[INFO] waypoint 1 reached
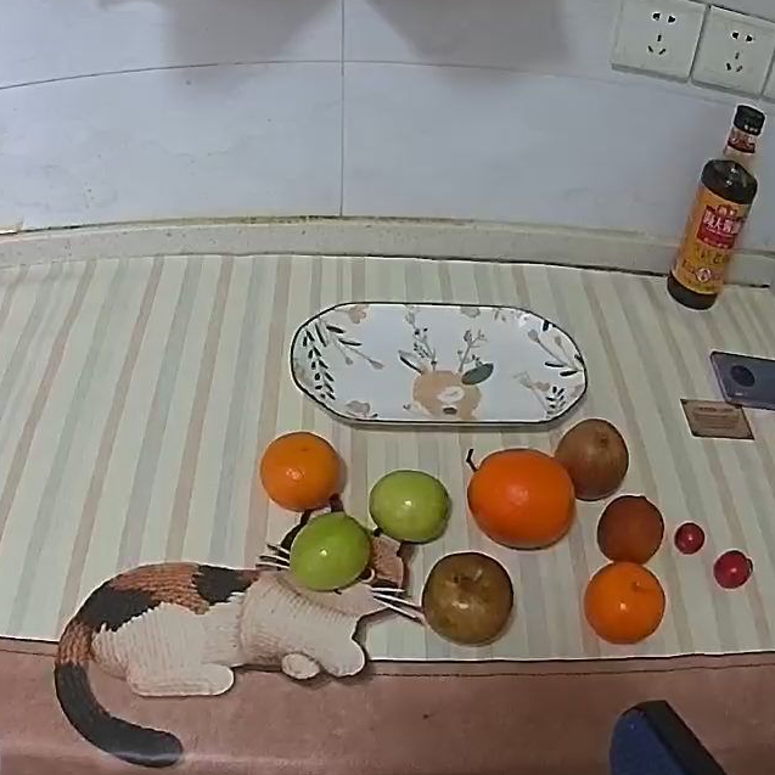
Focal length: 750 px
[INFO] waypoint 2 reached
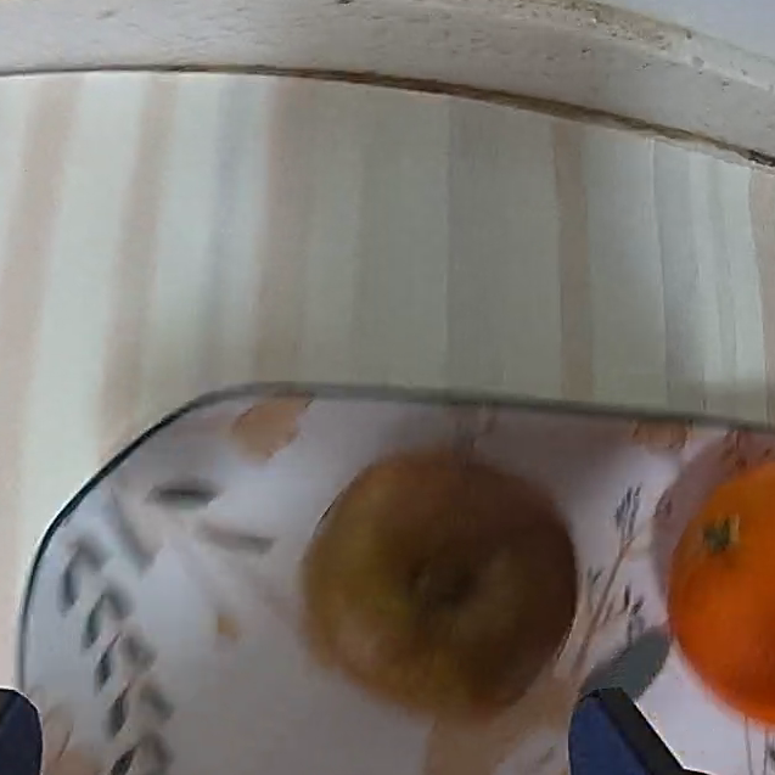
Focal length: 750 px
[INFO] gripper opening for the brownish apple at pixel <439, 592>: 0.060 meters.
